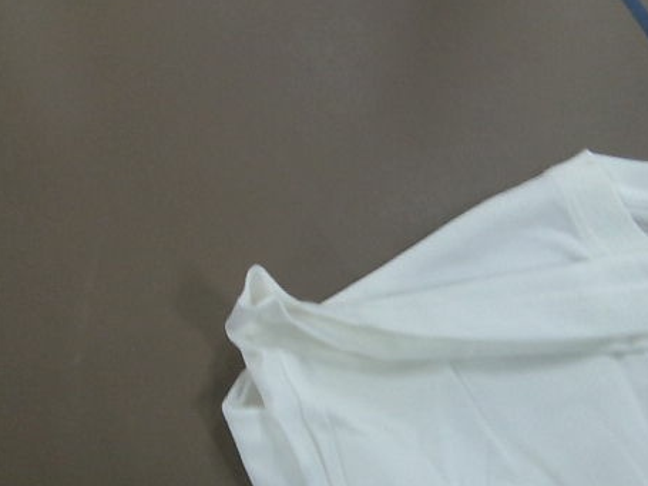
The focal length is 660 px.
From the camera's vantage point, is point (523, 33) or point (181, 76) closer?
point (181, 76)

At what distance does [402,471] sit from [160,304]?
119 mm

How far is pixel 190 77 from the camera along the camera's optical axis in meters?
0.333

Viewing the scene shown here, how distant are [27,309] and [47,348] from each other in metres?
0.020

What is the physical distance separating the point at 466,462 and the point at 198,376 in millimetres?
110

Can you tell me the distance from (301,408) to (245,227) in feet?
0.283

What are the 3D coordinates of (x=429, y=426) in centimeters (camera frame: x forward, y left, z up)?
(25.7, -4.1, -7.2)

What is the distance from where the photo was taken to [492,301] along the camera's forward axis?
0.944 feet

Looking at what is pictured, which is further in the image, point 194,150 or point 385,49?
point 385,49

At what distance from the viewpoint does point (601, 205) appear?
315 millimetres

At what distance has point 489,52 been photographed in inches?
14.13

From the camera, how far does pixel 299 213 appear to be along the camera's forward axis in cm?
30.2

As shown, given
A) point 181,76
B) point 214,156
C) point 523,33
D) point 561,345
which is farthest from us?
point 523,33

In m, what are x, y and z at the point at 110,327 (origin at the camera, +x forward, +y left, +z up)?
(0.267, 0.088, -0.035)

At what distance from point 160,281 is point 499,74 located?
0.203 meters

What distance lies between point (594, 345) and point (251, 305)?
143 millimetres

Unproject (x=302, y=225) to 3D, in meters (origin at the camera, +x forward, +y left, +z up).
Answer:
(0.299, 0.010, 0.008)

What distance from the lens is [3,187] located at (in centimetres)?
29.4

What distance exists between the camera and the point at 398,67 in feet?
1.143

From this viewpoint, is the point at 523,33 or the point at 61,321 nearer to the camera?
the point at 61,321

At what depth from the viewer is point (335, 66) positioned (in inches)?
13.61

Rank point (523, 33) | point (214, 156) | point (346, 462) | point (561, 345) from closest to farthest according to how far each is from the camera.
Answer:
point (346, 462), point (561, 345), point (214, 156), point (523, 33)

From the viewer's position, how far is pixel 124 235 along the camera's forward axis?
0.946ft
